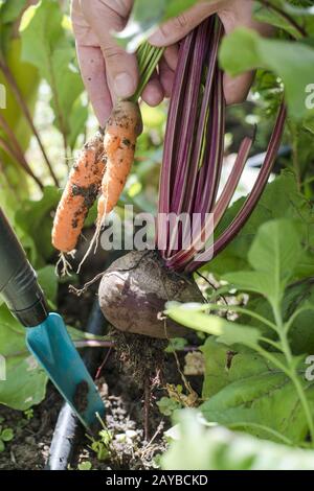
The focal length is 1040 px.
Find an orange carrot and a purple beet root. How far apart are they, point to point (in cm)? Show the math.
Orange carrot: pixel (117, 159), depth ≈ 76.6 cm
Purple beet root: pixel (143, 295), depth ≈ 73.6 cm
Offset in the image plane ≈ 10.1 cm
Depth offset = 76.6 - 73.6 = 3.0 cm
Distance = √(offset in the image plane² + depth offset²) = √(10.1² + 3.0²) = 10.5 cm
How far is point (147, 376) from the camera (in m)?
0.778
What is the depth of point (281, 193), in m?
0.779
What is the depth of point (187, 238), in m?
0.755
